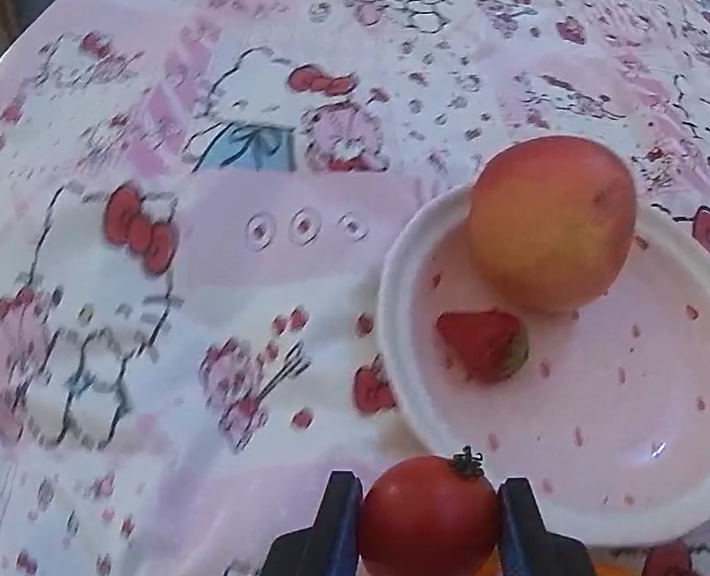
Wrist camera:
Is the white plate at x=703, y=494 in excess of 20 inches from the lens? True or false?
false
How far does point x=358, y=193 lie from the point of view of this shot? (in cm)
26.8 centimeters
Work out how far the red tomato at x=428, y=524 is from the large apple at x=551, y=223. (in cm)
14.1 centimeters
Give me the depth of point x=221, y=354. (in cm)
23.3 centimeters
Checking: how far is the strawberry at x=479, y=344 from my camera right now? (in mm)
218 millimeters
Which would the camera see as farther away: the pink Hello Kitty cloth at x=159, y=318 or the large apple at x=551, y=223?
the pink Hello Kitty cloth
